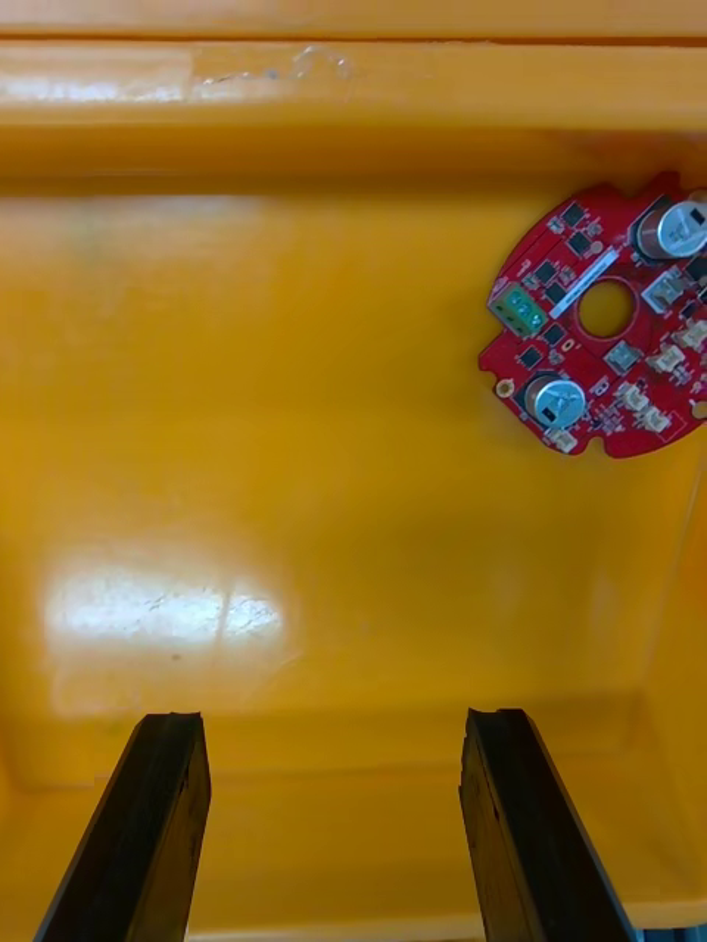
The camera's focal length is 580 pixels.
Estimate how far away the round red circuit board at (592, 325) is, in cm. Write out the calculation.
Physical size ≈ 8.2 cm
Opposite edges: (592, 187), (592, 437)
Size in the image = 437 - 187 = 250 px
Distance = focal length * physical size / size in the image = 580 * 8.2 / 250 = 19.0 cm
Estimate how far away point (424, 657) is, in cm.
25.6
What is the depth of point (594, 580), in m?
0.246
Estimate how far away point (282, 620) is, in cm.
24.4
